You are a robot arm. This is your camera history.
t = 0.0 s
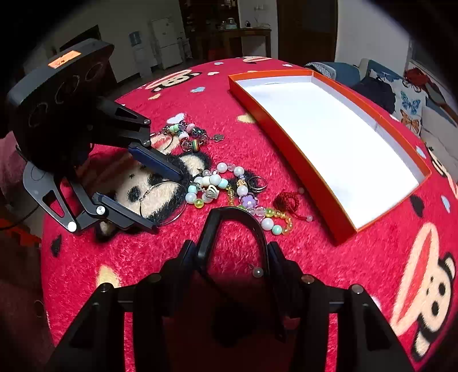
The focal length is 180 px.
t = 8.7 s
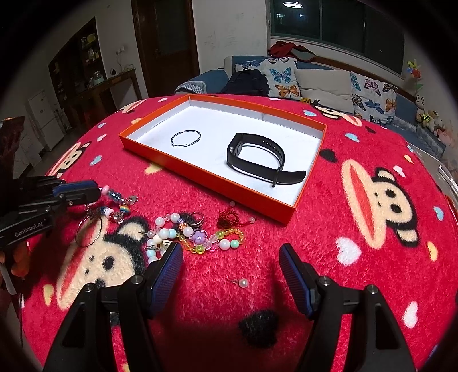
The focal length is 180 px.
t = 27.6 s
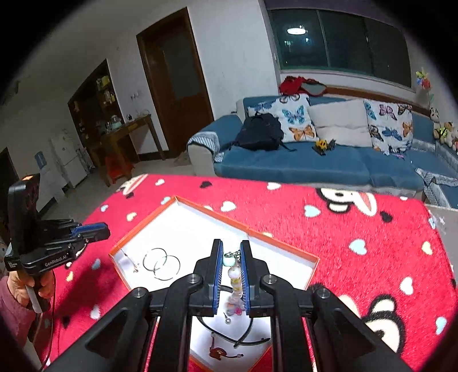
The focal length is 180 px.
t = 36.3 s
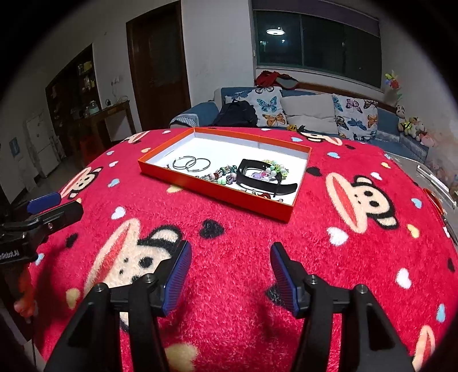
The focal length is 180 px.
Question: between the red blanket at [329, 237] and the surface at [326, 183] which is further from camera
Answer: the surface at [326, 183]

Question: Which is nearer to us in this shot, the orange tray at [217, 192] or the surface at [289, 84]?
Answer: the orange tray at [217, 192]

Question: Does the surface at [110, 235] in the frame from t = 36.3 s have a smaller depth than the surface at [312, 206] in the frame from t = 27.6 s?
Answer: yes

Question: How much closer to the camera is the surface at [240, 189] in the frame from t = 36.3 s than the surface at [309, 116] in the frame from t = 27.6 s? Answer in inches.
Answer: 42.5 inches

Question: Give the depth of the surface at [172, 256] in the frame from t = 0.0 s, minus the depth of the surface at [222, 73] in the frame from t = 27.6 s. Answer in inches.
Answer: -57.5 inches

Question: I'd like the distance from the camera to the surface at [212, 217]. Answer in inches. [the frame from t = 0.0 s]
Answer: about 4.9 inches

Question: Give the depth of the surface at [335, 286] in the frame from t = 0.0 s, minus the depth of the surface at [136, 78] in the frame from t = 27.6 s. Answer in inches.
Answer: -68.8 inches

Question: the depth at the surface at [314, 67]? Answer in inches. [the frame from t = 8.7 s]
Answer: about 47.8 inches

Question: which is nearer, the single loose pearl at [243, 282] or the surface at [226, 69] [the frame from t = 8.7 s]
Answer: the single loose pearl at [243, 282]

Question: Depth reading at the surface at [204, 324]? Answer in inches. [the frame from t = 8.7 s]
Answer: about 4.3 inches

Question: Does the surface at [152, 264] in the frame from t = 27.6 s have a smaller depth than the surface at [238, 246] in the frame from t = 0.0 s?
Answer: no

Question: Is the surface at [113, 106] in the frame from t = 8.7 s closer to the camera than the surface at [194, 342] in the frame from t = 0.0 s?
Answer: no

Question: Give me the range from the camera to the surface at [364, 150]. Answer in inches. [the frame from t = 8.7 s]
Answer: about 9.6 inches

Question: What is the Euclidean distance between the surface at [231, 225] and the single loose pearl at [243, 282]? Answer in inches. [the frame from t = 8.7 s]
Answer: about 2.2 inches

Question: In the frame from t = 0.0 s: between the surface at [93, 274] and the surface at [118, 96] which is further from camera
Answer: the surface at [118, 96]

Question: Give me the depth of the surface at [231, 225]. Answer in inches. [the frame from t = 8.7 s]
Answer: about 6.6 inches

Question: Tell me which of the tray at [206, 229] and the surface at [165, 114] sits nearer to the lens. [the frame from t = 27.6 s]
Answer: the tray at [206, 229]

